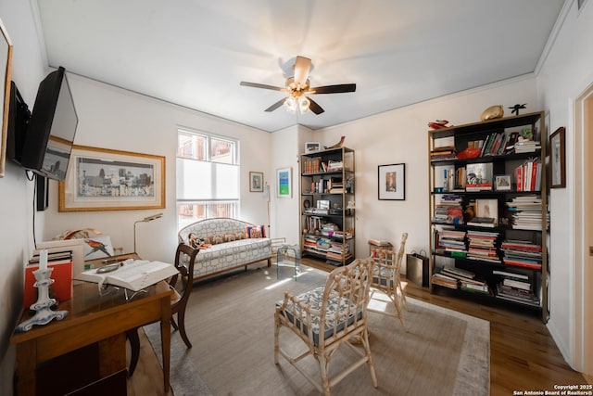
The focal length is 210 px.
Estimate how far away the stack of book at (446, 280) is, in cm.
276.6
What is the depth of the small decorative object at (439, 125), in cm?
284.3
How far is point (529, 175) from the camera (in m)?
2.256
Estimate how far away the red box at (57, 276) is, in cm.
116.6
